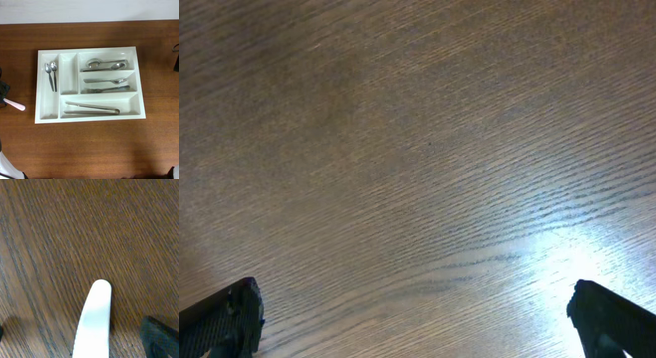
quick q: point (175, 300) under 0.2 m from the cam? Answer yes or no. Yes.
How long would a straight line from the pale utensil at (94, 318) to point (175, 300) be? 0.053 m.
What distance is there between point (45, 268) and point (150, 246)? 0.069 m.
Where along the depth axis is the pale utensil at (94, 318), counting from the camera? 0.099 m.
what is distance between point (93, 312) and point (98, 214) 0.063 m.
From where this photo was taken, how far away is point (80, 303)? 0.102 m.
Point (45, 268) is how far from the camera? 0.102 m.
